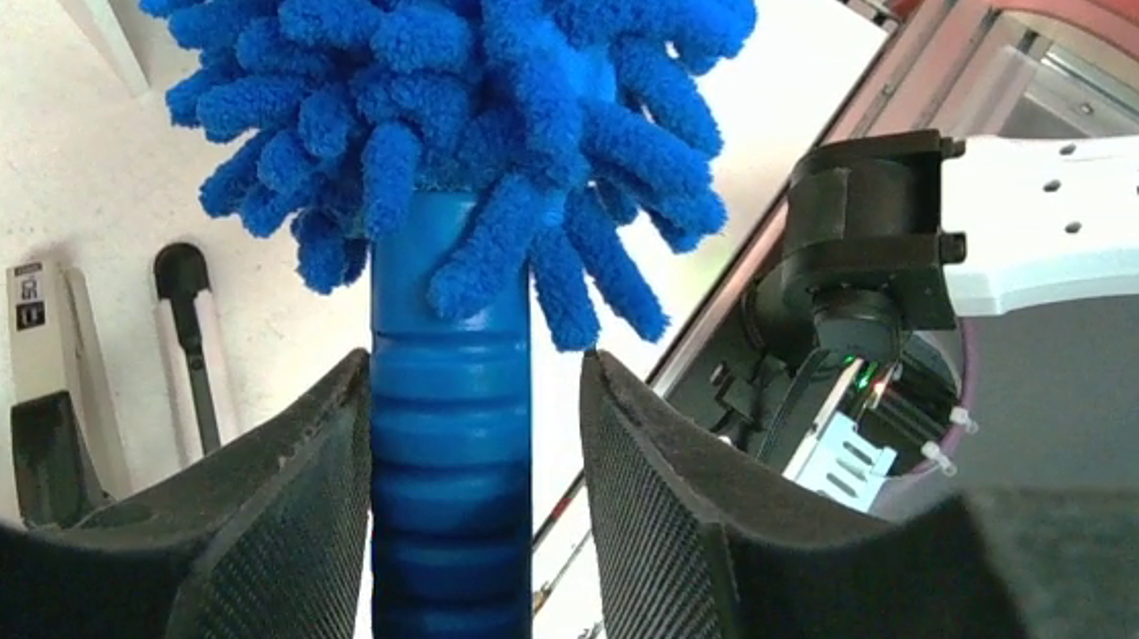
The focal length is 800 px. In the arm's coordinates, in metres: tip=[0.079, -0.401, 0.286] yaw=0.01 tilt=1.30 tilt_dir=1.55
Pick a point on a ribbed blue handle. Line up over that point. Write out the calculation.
Ribbed blue handle: pixel (452, 382)
Spot straight below the gripper: (476, 364)
Gap right in the image ≈ -0.006 m
Gap up in the image ≈ -0.010 m
Image right, in the arm's axes = (cos(yaw), sin(yaw)) = (cos(0.01), sin(0.01)) = (1.000, 0.010)
Image up, in the arm's axes = (-sin(yaw), cos(yaw)) = (-0.010, 1.000)
Move = gap right × image right + gap up × image up = -0.006 × (1.000, 0.010) + (-0.010) × (-0.010, 1.000) = (-0.006, -0.010) m
New position = tip + move = (0.079, -0.401) + (-0.006, -0.010) = (0.073, -0.411) m
Distance to move = √((-0.006)² + (-0.010)²) = 0.012 m
Already lined up (within 0.02 m)? 0.012 < 0.02, so yes
